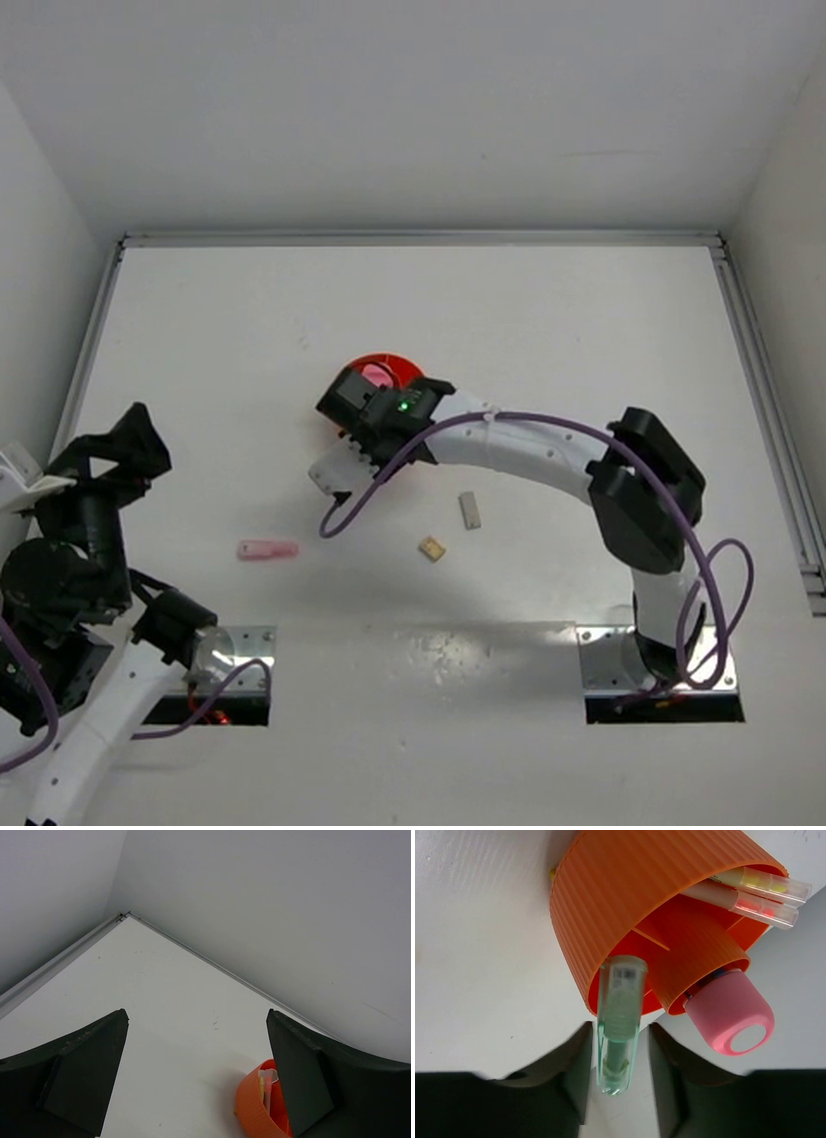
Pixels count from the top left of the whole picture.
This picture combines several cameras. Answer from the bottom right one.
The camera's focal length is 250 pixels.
**Check whether the distance from the camera to the pink-magenta capsule located at <729, 1013> is below 0.076 m.**
No.

**Which is the closer of the two, the orange tub located at <627, 900> or the surface at <738, 1124>?**
surface at <738, 1124>

**How much distance separates the camera from the mint stick located at <619, 1022>? Report lengths in m. Leave out the unit.**
0.118

**Depth of the surface at <635, 1112> from the viewer? Report lengths in m. Leave out the unit.**
0.771

**Tell me how far into the scene the surface at <725, 956> sits, measured from the camera. Report lengths in m. Leave out the unit.**
0.137

